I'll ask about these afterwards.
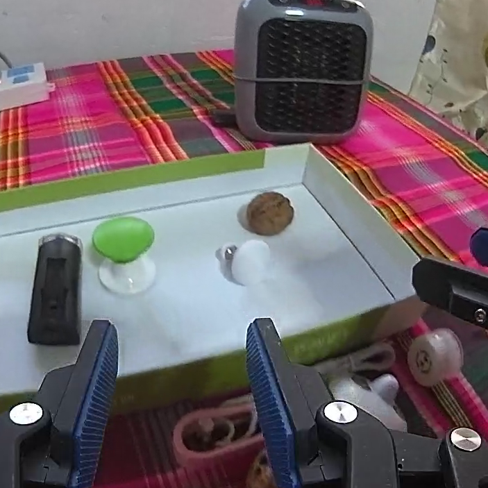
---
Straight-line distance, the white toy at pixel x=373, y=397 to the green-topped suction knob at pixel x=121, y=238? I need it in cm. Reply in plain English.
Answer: roughly 14.6 cm
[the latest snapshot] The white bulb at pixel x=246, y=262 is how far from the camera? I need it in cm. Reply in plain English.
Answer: About 22.8 cm from the camera.
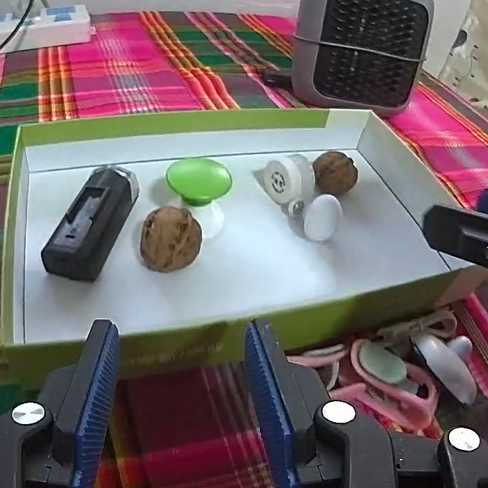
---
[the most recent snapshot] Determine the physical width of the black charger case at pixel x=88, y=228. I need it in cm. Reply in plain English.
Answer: Approximately 2.8 cm.
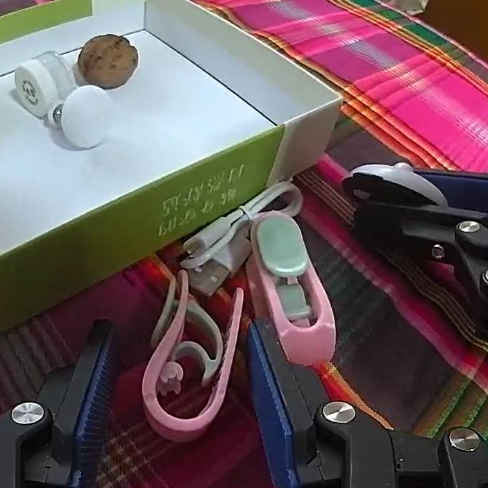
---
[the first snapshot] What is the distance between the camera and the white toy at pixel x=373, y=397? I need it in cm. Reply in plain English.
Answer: I'd estimate 15.6 cm.
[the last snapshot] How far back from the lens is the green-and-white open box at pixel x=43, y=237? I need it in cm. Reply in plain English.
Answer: 10.5 cm, roughly.
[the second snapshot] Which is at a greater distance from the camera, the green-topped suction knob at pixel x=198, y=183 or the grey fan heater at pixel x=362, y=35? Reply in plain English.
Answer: The grey fan heater is further away.
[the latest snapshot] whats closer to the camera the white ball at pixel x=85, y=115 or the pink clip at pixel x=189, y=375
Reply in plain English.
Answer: That's the pink clip.
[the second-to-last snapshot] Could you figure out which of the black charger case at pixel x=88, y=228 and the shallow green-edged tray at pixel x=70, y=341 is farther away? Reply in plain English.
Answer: I think the black charger case.
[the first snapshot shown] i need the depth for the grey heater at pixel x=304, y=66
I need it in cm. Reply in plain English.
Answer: Estimated at 31.4 cm.
